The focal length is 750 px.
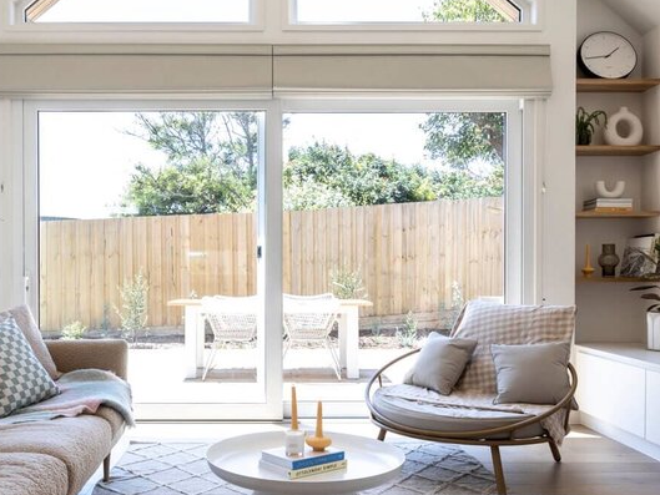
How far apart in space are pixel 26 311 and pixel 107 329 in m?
1.09

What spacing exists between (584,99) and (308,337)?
2.38 meters

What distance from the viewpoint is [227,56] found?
14.8ft

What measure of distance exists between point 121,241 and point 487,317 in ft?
7.42

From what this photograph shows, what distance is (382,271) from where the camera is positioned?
4809 mm

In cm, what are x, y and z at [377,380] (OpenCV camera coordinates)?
(24, 71, 397)

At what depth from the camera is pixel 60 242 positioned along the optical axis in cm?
460

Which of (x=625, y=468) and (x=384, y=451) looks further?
(x=625, y=468)

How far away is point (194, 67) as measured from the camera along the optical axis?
14.7 ft

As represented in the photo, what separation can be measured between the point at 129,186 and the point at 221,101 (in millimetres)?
784

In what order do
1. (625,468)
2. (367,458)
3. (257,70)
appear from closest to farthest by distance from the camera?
(367,458)
(625,468)
(257,70)

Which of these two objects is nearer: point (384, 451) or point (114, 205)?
point (384, 451)

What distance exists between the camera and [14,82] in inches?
172

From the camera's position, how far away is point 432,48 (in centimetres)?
463

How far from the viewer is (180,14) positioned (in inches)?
181

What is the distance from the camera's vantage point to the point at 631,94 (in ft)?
16.8

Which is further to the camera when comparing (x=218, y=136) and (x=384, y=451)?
(x=218, y=136)

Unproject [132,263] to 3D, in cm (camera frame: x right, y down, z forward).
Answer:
(-125, 11, 464)

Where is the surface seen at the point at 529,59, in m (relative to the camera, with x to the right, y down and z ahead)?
(1.18, -1.12, 4.68)

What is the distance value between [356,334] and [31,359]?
224 centimetres

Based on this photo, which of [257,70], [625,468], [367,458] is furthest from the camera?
[257,70]

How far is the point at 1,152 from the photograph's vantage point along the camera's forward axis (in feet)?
14.5

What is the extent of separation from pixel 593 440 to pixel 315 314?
1766 millimetres
